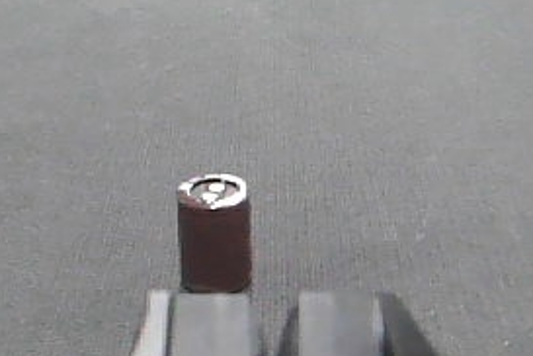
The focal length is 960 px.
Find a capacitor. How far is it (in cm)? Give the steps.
Pixel: (211, 231)
Opposite edges: (177, 235), (250, 232)
Size in pixels = sqrt((250 - 177)^2 + (235 - 232)^2) = 73 px
Actual size ≈ 2.9 cm
Distance from the camera = focal length * actual size / size in pixels = 960 * 2.9 / 73 = 38.1 cm
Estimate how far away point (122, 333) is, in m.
0.366
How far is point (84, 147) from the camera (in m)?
0.507
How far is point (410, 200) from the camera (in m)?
0.462
